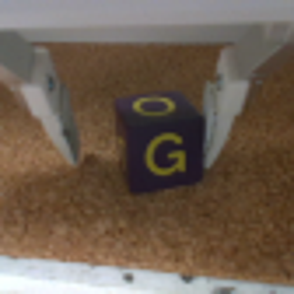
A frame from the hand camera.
Grasp planning: width of the purple cube near x=159, y=134? I need it in inches. Answer: 1.4
What is the distance between the camera and the purple cube near x=159, y=134? I need it in inches. Answer: 6.3
